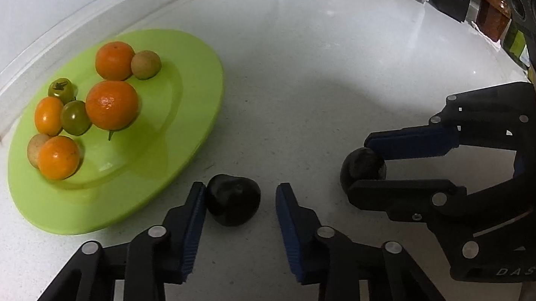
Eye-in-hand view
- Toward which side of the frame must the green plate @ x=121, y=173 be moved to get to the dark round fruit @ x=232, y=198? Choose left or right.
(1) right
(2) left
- (1) right
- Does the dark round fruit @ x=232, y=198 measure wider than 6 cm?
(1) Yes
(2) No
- (2) No
